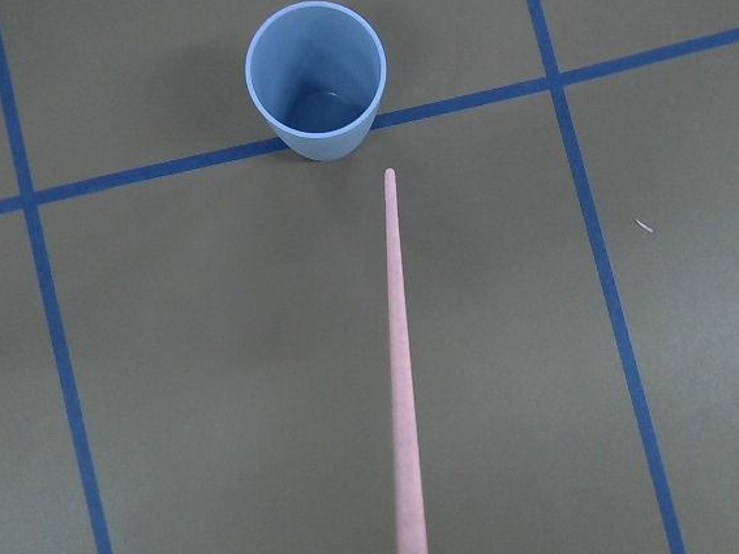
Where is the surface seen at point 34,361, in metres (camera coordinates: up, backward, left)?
(-0.061, -0.429, 0.240)

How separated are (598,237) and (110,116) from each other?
0.369 m

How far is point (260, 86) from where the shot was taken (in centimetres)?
35.5

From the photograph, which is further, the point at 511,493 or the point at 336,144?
the point at 511,493

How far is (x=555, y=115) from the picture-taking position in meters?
0.446

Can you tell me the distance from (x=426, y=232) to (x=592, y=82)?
0.547 feet

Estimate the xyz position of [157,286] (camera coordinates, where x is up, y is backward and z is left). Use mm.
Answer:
(-7, -434, 154)

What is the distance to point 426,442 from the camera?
43.4 centimetres

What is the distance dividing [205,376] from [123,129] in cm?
19.0

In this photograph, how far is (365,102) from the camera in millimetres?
420

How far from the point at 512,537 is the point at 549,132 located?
0.965 feet

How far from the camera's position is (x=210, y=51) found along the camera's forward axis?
442 millimetres

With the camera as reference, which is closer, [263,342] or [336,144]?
[336,144]

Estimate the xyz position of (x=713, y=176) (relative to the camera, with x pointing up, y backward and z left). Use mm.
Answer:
(74, -446, -254)

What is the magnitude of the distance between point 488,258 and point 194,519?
280 millimetres

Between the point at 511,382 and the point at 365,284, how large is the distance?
12.7cm

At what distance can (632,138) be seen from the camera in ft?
1.464

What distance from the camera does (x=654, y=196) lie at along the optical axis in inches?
17.51

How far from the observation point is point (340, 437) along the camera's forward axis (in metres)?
0.432

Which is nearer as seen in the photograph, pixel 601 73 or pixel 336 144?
pixel 336 144

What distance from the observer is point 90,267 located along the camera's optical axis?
43.3 centimetres
